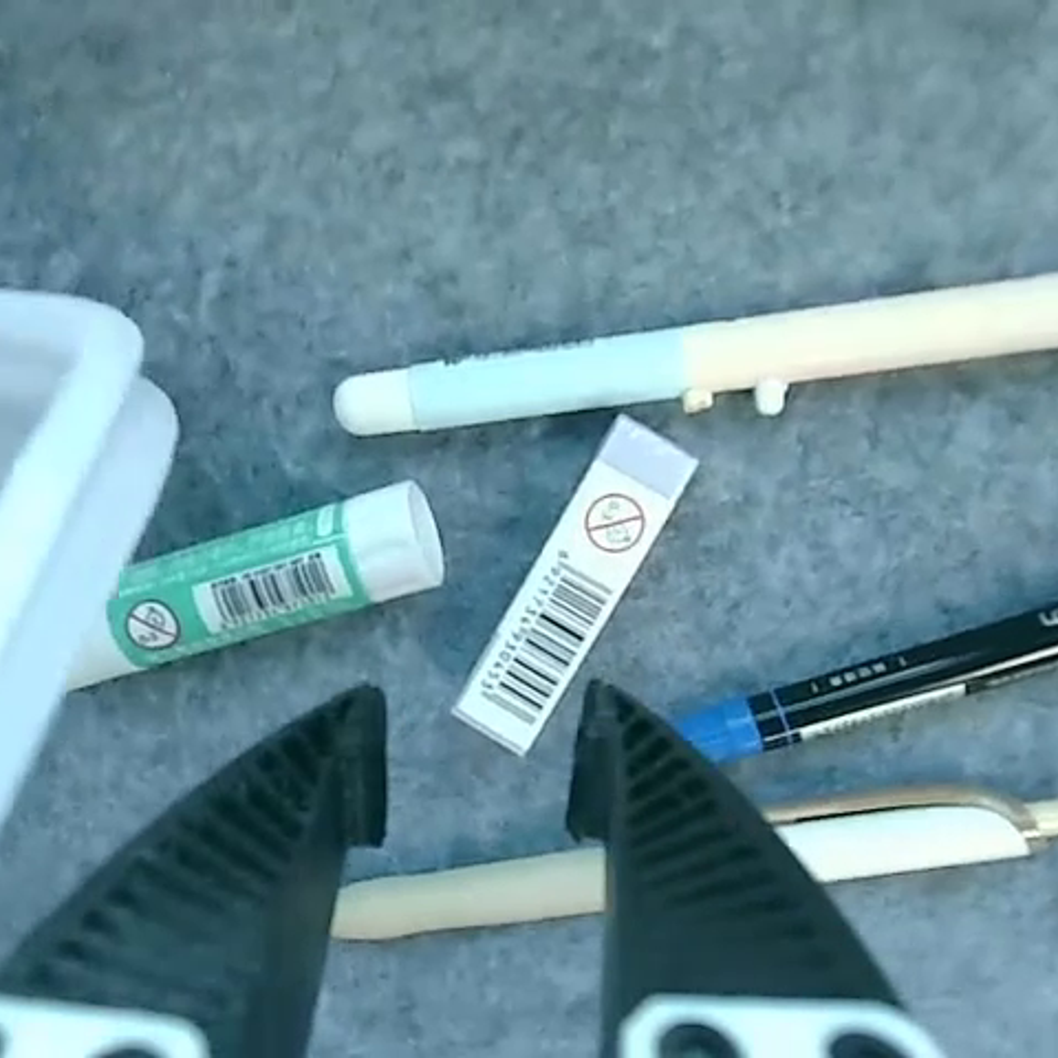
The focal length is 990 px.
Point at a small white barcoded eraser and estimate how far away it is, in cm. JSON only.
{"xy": [574, 583], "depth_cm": 17.0}
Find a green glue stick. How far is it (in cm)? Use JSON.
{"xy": [272, 583], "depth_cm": 17.6}
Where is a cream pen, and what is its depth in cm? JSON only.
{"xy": [889, 843], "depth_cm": 17.2}
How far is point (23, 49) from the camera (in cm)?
19.5
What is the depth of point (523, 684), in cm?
17.3
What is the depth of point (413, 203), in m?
0.186
